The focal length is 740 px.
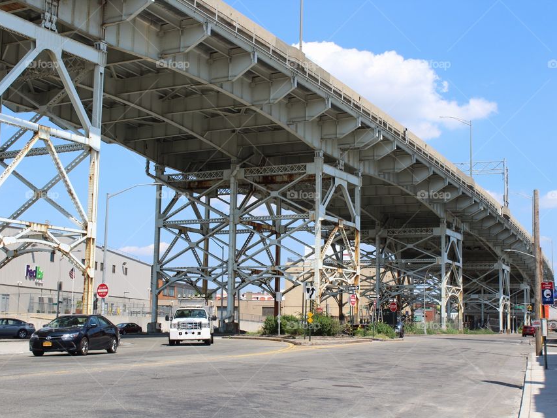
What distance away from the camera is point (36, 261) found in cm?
7516

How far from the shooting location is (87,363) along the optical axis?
19.4 meters

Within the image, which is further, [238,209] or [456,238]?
[456,238]

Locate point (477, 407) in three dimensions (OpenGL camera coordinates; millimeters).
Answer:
(3544, -3538, -13084)

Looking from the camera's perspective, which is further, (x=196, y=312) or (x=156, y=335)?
(x=156, y=335)

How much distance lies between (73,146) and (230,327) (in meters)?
21.1

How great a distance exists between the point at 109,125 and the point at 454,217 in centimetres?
3679

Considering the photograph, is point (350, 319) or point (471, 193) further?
point (471, 193)

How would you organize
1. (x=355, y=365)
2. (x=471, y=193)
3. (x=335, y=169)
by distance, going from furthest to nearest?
(x=471, y=193) → (x=335, y=169) → (x=355, y=365)

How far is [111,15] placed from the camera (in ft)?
95.5

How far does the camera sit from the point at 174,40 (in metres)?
32.3

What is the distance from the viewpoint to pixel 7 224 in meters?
26.9

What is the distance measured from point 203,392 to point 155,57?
858 inches

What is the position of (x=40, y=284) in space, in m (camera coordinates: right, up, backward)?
(-24.32, -7.72, -75.72)

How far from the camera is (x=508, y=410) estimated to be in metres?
12.8

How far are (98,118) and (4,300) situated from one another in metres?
41.0

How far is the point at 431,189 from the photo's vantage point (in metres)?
58.3

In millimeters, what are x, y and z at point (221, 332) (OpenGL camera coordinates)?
(-3687, -7902, -47317)

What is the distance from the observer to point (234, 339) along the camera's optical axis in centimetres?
3958

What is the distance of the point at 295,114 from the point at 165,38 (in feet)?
36.7

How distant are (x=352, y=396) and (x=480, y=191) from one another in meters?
54.0

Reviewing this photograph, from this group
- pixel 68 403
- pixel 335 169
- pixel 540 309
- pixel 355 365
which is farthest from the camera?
pixel 335 169

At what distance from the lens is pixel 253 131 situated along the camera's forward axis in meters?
46.8
